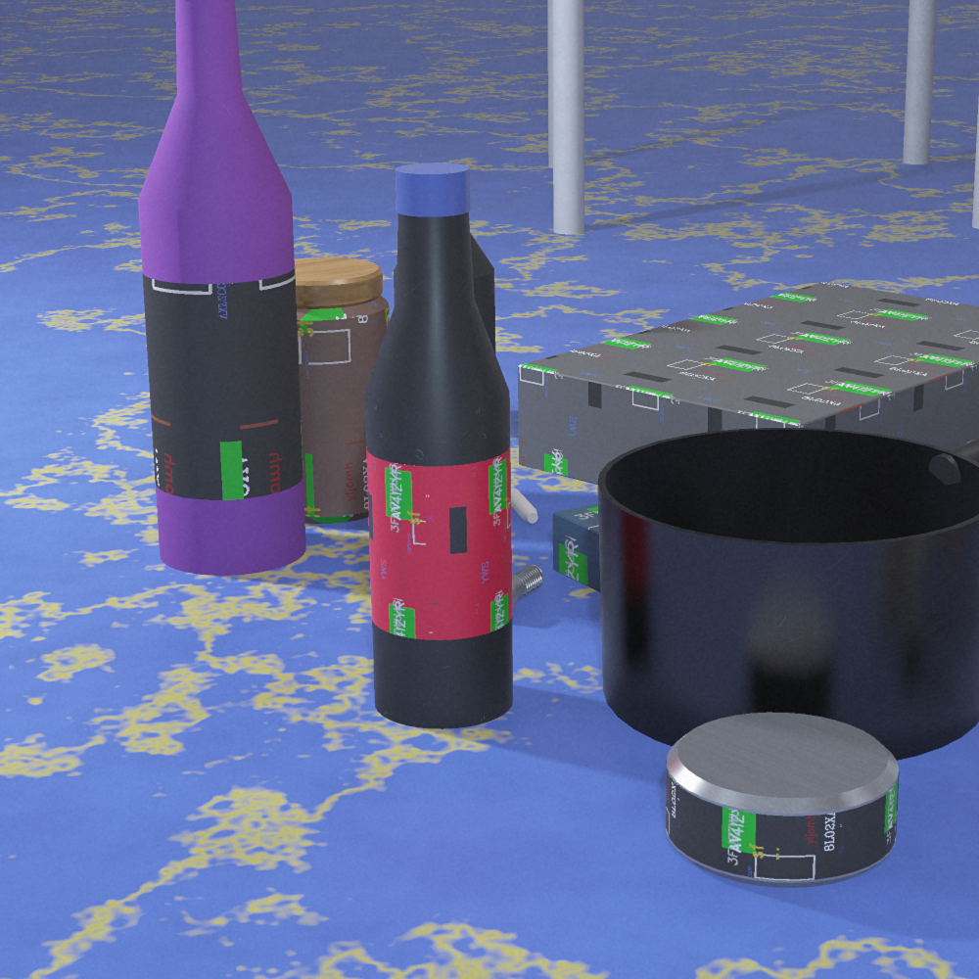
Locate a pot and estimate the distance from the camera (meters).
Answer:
(792, 602), 0.860 meters

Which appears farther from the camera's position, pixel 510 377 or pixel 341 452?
pixel 510 377

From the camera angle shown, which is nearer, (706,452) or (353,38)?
(706,452)

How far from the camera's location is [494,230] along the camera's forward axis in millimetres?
2017

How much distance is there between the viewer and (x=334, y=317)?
115.6 centimetres

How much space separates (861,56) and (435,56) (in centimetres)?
65.8

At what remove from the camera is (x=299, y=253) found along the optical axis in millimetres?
1927

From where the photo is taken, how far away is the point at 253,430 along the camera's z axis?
1.097 m

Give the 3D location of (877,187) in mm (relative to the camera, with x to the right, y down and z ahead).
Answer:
(390, -303, 2214)

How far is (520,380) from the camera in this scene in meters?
1.278

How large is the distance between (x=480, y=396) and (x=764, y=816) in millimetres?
217

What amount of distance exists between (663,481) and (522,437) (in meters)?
0.297

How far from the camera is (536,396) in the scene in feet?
4.176

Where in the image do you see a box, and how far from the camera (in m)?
[759, 377], 1.242 m

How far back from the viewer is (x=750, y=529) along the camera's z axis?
1.023 metres

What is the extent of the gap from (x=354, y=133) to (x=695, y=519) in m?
1.699

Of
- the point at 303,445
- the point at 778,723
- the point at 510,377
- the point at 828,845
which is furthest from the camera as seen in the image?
the point at 510,377

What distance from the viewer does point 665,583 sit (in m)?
0.885

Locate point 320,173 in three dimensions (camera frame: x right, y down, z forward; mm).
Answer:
(-180, -336, 2347)
